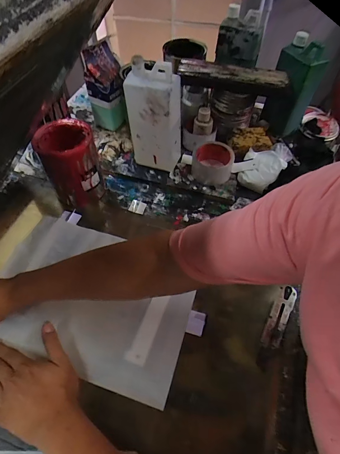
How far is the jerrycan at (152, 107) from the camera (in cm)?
59.8
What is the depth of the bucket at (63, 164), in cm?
58.5
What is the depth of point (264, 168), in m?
0.612
